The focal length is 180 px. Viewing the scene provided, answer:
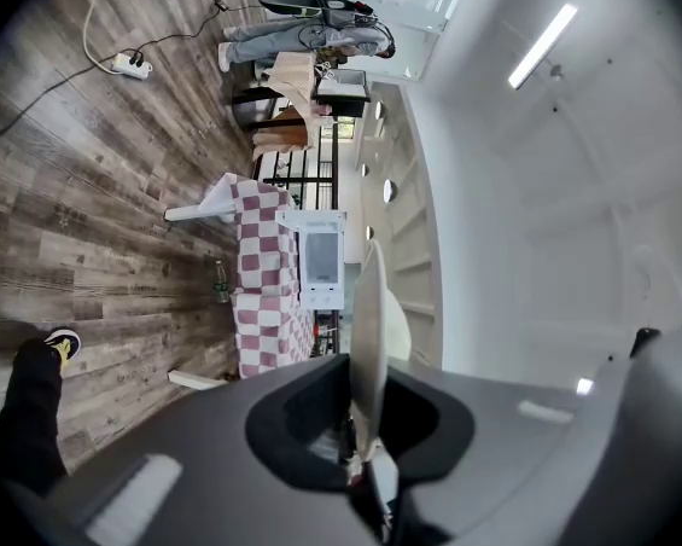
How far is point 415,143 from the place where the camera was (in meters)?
2.189

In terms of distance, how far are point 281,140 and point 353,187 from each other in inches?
180.77

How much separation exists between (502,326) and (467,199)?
1.802 meters

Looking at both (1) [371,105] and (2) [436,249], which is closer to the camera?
(2) [436,249]

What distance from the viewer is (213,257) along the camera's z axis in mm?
1311

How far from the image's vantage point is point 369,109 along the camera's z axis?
391.6 centimetres

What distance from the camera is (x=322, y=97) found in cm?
108.9

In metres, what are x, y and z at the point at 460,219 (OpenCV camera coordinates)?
(1.523, -0.677, 2.002)

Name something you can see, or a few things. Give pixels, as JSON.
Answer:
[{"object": "dish", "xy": [369, 317]}]

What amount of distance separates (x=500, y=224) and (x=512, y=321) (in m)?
1.403

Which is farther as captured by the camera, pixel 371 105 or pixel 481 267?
pixel 371 105

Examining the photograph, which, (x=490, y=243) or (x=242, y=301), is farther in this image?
(x=490, y=243)

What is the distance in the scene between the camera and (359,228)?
626.5 cm

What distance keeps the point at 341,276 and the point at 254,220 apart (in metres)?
0.540

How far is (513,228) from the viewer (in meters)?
2.012

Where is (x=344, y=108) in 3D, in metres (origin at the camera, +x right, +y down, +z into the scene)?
(0.021, -1.561, 1.351)

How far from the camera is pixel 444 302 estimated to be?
1911 mm

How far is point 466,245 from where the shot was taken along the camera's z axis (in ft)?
6.498
